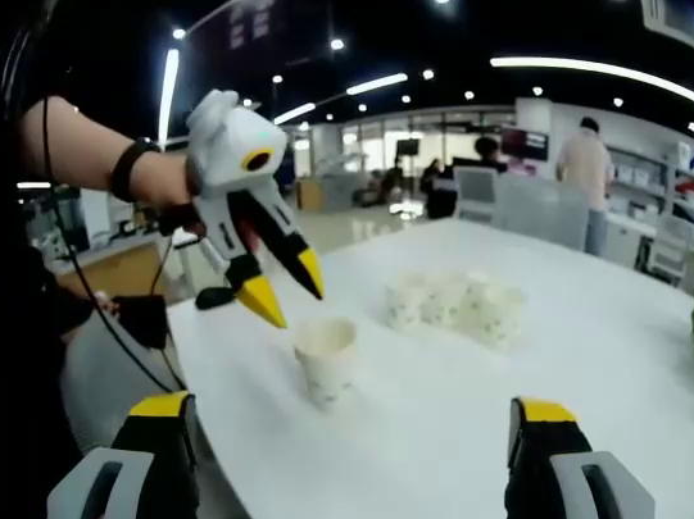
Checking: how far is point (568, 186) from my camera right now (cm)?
around 80.2 centimetres
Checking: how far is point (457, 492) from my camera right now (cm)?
around 16.9 centimetres
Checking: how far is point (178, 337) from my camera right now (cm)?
around 43.8 centimetres
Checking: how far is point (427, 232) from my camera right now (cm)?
around 102.9 centimetres
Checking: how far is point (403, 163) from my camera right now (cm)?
around 559.9 centimetres
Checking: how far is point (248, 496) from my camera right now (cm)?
around 17.4 centimetres
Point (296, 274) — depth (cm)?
around 25.1 centimetres
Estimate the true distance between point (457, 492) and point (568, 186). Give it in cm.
around 114.1 centimetres
